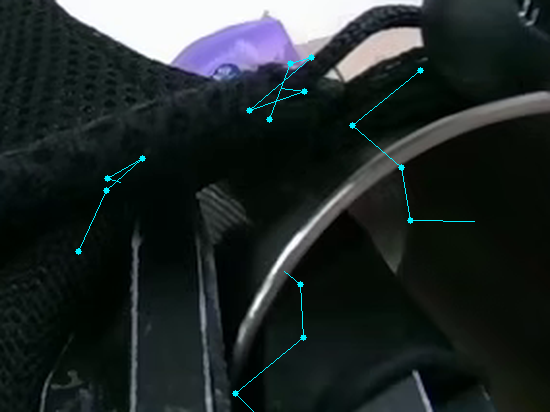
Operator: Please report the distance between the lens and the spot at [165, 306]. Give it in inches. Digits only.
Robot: 2.5
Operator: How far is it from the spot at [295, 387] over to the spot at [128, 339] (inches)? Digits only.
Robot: 0.5
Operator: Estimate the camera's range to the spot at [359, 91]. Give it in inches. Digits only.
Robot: 2.9
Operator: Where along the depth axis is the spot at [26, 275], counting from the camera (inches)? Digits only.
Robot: 3.0
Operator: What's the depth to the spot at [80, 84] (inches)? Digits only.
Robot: 3.4
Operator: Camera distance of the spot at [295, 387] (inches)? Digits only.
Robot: 2.5
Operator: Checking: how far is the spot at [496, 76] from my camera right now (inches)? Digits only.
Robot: 2.8
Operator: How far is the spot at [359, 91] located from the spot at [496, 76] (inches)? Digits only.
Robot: 0.5
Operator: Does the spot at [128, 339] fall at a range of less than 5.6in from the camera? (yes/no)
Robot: Yes
